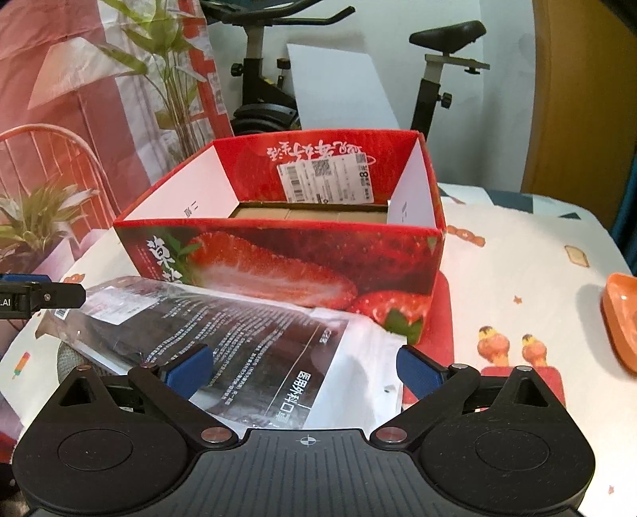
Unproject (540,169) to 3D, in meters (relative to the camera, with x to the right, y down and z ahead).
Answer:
(0.540, -0.249, 0.486)

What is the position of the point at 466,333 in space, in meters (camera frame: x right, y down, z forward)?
(0.157, 0.054, 0.256)

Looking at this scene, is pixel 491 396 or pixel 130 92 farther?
pixel 130 92

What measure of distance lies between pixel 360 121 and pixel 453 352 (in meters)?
0.829

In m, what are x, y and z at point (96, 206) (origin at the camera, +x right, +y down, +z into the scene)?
(-0.435, -0.150, 0.497)

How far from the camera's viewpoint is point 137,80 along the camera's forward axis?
0.497m

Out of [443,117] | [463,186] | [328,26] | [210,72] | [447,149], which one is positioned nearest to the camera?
[463,186]

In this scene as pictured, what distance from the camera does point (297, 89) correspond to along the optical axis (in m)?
0.793

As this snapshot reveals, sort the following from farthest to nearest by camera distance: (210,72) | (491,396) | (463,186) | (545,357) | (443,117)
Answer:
(443,117) > (210,72) > (463,186) > (545,357) > (491,396)

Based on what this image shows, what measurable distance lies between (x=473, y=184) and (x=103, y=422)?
141.1cm

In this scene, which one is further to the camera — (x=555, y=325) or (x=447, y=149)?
(x=447, y=149)

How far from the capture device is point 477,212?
0.398 m

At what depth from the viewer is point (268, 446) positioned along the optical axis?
0.054m

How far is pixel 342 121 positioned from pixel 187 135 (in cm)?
47.1

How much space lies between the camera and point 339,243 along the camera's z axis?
199 millimetres

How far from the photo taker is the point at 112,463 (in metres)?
0.040

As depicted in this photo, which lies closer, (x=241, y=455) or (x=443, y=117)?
(x=241, y=455)

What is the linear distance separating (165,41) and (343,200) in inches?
25.90

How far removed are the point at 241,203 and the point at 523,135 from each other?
0.708m

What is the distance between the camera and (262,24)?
2.257ft

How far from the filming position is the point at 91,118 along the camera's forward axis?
42.0cm

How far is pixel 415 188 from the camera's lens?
273 millimetres

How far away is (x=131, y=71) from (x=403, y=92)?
937mm
